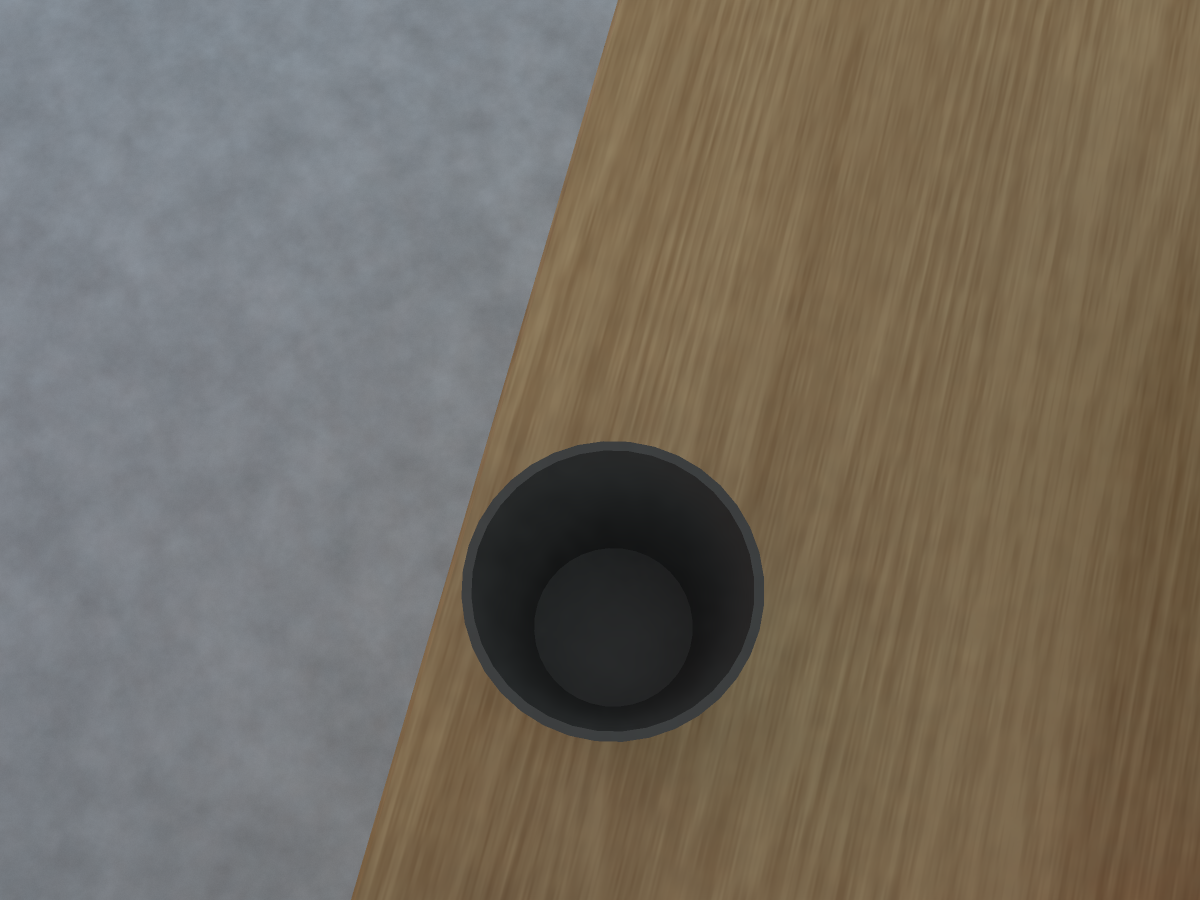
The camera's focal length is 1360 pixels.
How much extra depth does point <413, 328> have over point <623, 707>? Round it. ~33 inches
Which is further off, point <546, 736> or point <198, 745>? Point <198, 745>
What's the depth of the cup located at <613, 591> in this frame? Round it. ~20 inches
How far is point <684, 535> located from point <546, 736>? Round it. ~4 inches
